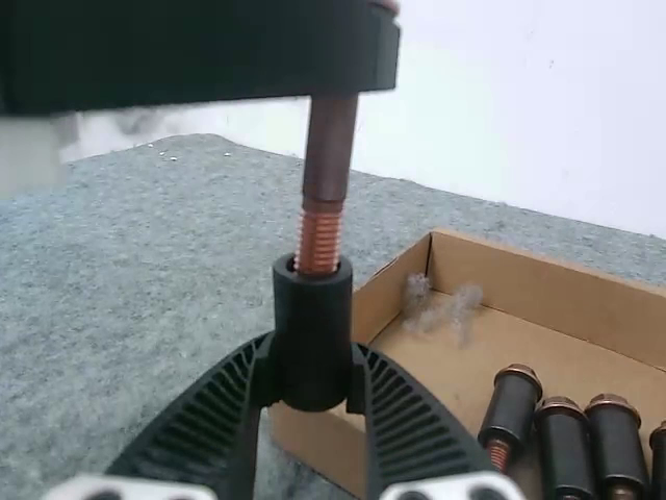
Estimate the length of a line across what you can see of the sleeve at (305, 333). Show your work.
Physical span: about 1.8 cm
Edges: (274, 332), (350, 335)
Span in the image = sqrt((350 - 274)^2 + (335 - 332)^2) = 76 px
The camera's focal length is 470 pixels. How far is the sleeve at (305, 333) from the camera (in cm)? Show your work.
Distance from the camera = focal length * physical span / span in the image = 470 * 1.8 / 76 = 11.1 cm
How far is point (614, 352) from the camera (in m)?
0.261
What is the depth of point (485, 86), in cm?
44.4
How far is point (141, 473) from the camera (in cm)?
8.1
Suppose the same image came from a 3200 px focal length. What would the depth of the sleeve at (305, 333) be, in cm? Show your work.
Distance from the camera = focal length * physical span / span in the image = 3200 * 1.8 / 76 = 75.8 cm
